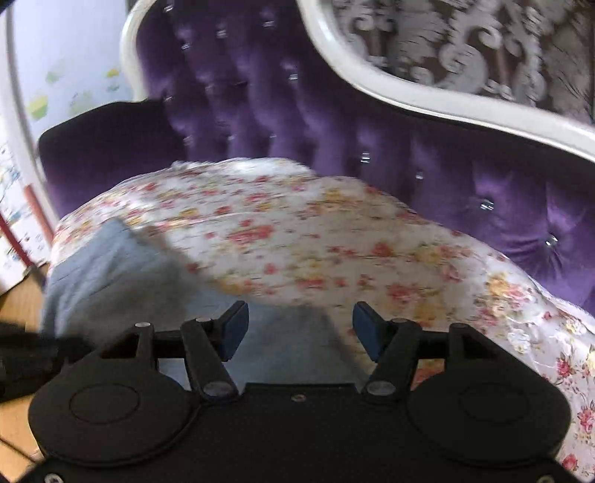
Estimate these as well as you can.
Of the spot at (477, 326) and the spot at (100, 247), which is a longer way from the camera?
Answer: the spot at (100, 247)
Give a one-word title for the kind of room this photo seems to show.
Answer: Bedroom
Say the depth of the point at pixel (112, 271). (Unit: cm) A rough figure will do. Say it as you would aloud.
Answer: twenty-five centimetres
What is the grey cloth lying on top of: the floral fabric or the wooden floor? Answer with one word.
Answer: Fabric
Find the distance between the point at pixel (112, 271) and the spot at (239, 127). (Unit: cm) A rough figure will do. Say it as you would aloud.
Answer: forty centimetres
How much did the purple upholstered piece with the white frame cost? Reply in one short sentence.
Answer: I can't tell its price from this photo.
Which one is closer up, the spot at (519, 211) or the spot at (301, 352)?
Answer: the spot at (301, 352)
